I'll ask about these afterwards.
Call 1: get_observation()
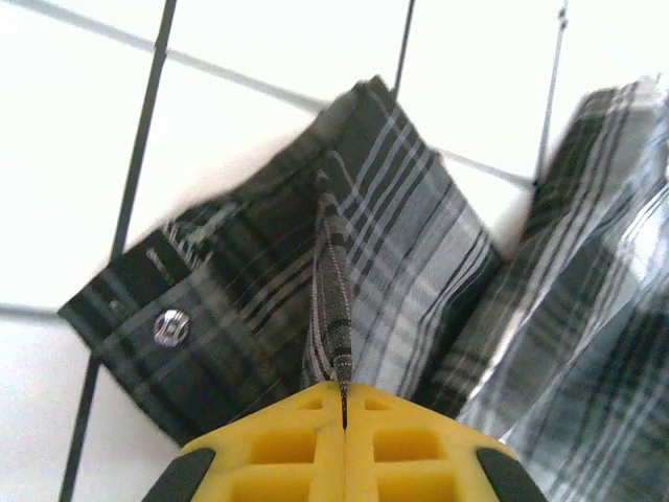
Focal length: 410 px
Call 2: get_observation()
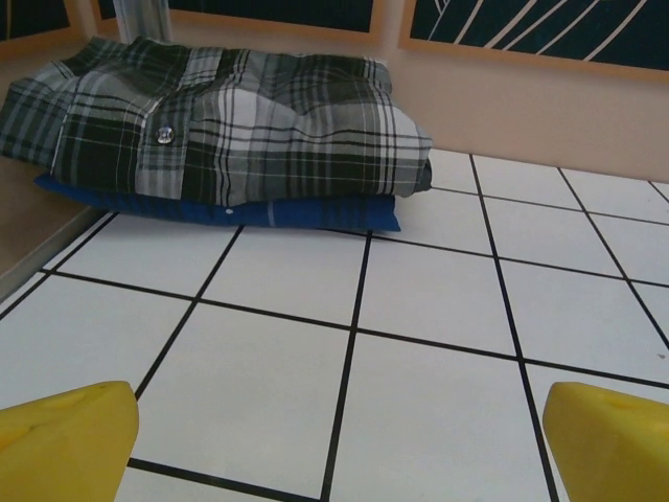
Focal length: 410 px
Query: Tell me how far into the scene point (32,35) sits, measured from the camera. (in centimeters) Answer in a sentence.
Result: The camera is 32 centimetres from point (32,35).
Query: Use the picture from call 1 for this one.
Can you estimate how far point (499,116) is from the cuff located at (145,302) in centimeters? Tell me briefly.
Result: Looks like 19 centimetres.
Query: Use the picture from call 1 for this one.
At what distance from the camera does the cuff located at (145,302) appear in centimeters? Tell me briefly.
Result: Estimated at 15 centimetres.
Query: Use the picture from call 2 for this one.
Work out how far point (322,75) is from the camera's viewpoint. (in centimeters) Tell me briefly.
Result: Maybe 35 centimetres.
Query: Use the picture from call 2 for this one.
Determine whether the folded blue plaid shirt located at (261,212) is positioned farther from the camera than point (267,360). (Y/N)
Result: Y
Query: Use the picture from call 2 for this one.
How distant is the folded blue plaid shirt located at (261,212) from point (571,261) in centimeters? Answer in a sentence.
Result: It's about 24 centimetres.
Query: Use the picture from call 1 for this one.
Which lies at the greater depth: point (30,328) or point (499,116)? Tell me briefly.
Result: Probably point (499,116).
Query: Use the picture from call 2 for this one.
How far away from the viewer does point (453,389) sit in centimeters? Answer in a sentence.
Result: It's 22 centimetres away.
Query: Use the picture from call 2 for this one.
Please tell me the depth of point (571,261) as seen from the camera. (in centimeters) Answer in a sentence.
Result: It's 32 centimetres away.
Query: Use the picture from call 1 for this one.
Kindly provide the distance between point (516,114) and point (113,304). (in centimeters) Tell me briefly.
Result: Around 22 centimetres, point to point.
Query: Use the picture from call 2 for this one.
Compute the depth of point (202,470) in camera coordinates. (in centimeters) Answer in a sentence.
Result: I'd say 18 centimetres.
